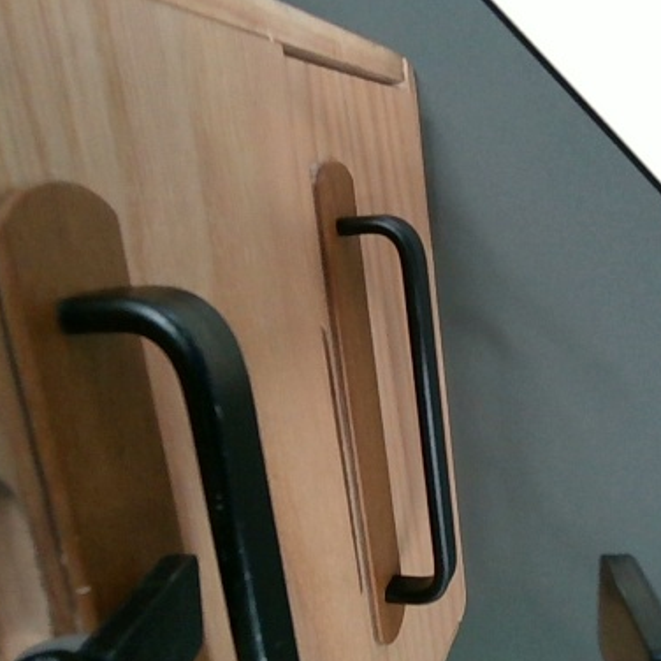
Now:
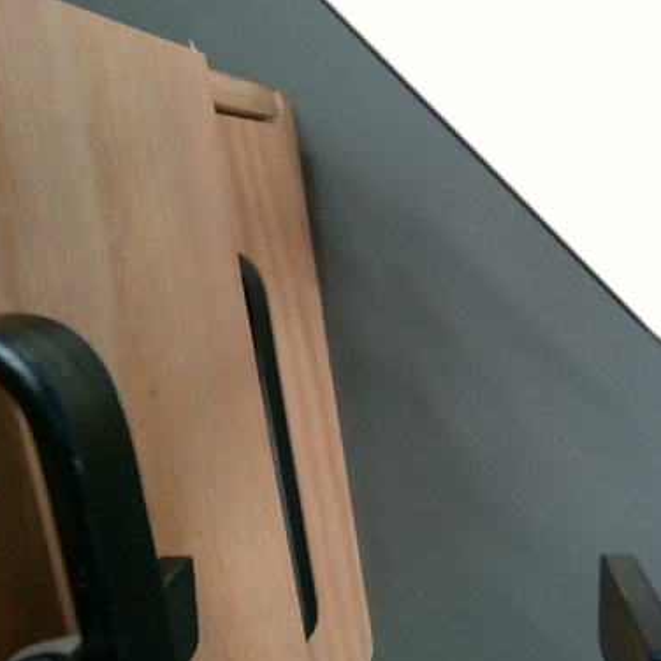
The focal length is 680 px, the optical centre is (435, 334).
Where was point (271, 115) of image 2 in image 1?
[399, 80]
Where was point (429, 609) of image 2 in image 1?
[524, 566]
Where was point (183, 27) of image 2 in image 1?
out of view
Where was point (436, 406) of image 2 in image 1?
[544, 372]
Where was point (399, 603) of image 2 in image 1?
[494, 560]
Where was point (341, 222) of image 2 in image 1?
[459, 188]
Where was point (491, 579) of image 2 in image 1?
[587, 539]
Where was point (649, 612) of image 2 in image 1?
on the gripper
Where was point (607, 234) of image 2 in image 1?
out of view
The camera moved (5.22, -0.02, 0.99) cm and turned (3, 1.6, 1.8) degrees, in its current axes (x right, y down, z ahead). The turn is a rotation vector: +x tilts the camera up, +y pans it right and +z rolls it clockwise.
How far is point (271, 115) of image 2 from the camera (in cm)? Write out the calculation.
Same point in image 1: (399, 80)
Lens distortion: small
Corrected for the turn = (399, 80) rotated by (-3, -1.6, -1.8) degrees = (373, 121)
Shift in x = 373 - 271 = 102 px
Pixels from centre = 373 - 435 = -62 px
Depth = (focal length × move right - pixels from centre × move ahead) / shift = (680 × 5.22 - (-62) × 0.99) / 102 = (3549.6 - (-61.38)) / 102 = 3610.98 / 102 = 35.4 cm
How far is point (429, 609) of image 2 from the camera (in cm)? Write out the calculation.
Same point in image 1: (524, 566)
Lens distortion: small
Corrected for the turn = (524, 566) rotated by (-3, -1.6, -1.8) degrees = (514, 603)
Shift in x = 514 - 429 = 85 px
Pixels from centre = 514 - 435 = 79 px
Depth = (focal length × move right - pixels from centre × move ahead) / shift = (680 × 5.22 - 79 × 0.99) / 85 = (3549.6 - 78.21) / 85 = 3471.39 / 85 = 40.8 cm
